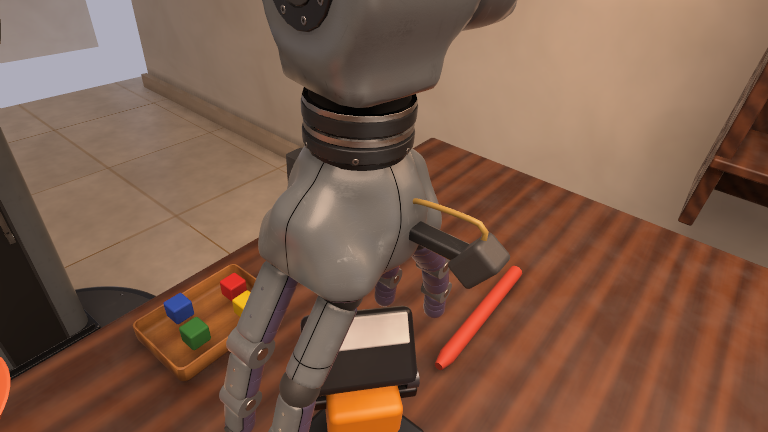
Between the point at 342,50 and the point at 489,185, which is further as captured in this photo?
the point at 489,185

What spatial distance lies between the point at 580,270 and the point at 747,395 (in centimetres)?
26.9

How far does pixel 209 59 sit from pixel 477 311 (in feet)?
8.33

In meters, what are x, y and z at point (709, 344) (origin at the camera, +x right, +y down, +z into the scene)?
(0.476, 0.188, 0.662)

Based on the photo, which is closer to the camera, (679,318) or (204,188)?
(679,318)

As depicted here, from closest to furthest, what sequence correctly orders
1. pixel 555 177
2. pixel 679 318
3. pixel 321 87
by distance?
pixel 321 87 < pixel 679 318 < pixel 555 177

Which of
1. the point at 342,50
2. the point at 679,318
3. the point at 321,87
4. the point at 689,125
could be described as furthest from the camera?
the point at 689,125

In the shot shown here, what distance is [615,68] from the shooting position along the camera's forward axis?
1.38 m

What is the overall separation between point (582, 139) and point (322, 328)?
1499mm

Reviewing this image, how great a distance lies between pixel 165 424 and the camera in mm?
505

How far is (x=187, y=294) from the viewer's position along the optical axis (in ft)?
2.08

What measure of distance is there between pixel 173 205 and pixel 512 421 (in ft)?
6.38

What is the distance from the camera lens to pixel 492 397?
0.56 meters

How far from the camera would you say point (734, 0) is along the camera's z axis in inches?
45.09

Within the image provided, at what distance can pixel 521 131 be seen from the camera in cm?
164.9

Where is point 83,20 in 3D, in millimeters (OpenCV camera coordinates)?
(-2419, -1574, 3639)

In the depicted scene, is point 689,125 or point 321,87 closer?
point 321,87

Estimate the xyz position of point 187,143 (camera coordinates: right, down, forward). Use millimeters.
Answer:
(-1121, -413, 2579)

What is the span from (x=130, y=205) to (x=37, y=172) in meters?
0.59

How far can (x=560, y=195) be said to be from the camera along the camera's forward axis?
96.8 centimetres

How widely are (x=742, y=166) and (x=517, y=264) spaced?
1.736ft

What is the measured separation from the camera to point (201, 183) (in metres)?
2.26

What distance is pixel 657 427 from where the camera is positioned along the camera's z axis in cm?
54.8
